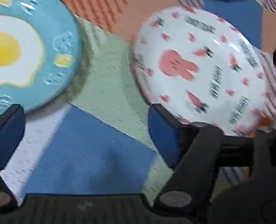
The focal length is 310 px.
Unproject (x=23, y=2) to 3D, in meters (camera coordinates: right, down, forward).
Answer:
(-0.148, -0.140, 0.359)

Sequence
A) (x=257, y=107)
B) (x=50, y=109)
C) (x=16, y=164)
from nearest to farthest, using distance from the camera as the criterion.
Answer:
(x=16, y=164) < (x=50, y=109) < (x=257, y=107)

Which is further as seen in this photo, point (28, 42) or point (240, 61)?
point (240, 61)

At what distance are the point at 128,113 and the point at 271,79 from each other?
259 mm

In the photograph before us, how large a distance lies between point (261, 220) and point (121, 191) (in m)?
0.285

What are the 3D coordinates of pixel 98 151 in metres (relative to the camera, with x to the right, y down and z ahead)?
(-0.043, 0.045, 0.344)

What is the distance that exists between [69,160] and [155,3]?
280 millimetres

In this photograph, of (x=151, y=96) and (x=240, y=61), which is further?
(x=240, y=61)

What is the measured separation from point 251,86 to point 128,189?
0.719 feet

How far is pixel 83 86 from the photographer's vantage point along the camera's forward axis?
0.369 metres

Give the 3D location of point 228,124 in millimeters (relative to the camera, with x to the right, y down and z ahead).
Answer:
(115, 20, 381)

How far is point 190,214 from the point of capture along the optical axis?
66mm

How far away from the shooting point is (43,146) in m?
0.325

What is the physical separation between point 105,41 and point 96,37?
0.013m

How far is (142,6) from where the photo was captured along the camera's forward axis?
1.476ft

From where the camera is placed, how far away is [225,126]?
1.237 feet

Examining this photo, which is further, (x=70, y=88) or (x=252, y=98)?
(x=252, y=98)

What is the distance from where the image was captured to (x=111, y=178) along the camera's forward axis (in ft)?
1.106

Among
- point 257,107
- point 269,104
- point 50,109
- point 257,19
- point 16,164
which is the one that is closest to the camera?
point 16,164

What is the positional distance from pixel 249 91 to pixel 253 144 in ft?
1.112

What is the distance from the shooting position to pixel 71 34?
1.183ft

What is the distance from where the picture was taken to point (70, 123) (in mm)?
345

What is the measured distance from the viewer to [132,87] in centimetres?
38.9
